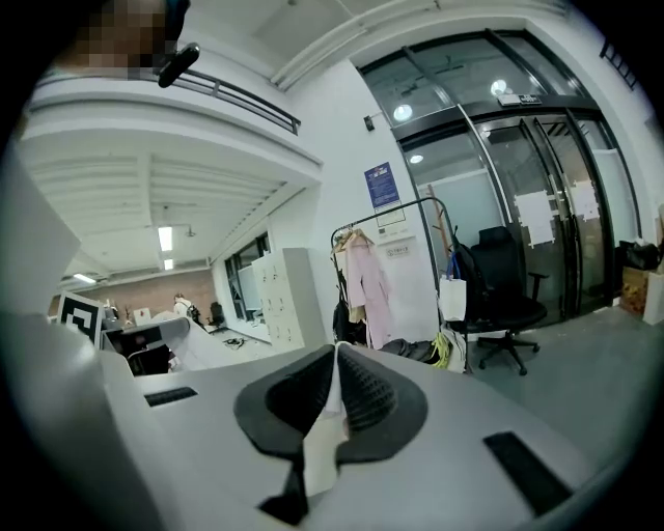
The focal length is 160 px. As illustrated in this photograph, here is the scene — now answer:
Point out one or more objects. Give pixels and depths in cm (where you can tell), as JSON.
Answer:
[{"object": "pink garment", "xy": [366, 290], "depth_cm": 123.3}, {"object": "black office chair", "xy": [503, 295]}]

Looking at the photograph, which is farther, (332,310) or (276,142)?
(332,310)

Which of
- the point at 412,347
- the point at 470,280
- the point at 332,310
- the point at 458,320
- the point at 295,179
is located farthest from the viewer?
the point at 332,310

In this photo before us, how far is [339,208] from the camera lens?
1.906 metres

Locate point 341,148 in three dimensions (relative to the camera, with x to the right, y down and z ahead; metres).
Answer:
(0.076, -1.549, 1.751)

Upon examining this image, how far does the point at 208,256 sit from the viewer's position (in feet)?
16.768

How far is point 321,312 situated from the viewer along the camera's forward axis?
2.320 meters

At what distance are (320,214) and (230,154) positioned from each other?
128.5cm

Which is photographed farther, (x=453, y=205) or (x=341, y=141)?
(x=341, y=141)

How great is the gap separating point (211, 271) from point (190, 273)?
2.697ft

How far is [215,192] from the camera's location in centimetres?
185.2

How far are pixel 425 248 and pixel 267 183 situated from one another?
2315 millimetres

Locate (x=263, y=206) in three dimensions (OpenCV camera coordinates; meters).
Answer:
(-1.372, -1.151, 2.688)

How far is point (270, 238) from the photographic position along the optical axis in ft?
9.165

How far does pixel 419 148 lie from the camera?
1598 millimetres

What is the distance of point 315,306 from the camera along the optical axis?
2.281 m

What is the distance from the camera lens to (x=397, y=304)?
167.9 cm

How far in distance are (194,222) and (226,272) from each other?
9.857 feet
